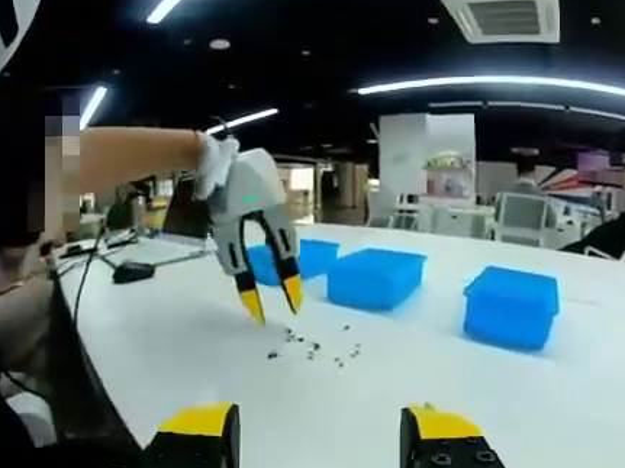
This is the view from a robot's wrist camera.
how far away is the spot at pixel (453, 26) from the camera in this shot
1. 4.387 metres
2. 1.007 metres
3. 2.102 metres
3.

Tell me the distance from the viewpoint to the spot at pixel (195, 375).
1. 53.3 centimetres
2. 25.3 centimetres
2.

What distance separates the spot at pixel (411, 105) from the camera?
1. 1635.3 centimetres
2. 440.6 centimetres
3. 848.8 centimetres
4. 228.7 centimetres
2.

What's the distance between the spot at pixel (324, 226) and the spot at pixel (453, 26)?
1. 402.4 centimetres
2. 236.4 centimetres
2.

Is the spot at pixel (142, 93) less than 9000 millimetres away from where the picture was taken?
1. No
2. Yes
2.

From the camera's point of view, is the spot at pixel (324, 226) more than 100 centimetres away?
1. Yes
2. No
1.

